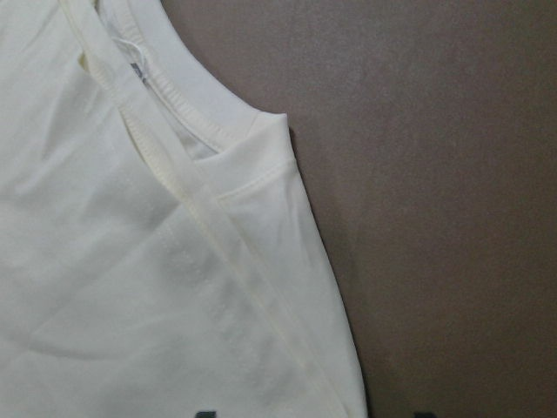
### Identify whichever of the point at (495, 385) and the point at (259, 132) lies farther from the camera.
It's the point at (259, 132).

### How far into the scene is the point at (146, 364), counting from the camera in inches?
The camera is 6.9in from the point at (146, 364).

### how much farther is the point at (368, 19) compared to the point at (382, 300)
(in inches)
By about 1.0in.

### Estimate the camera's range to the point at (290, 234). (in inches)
Close to 6.6in.

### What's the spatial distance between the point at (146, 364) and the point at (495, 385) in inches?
Approximately 5.4in.

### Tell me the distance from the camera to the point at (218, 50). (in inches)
The point at (218, 50) sits about 7.9in away.

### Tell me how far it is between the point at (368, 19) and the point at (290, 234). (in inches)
Around 3.9in, point to point.

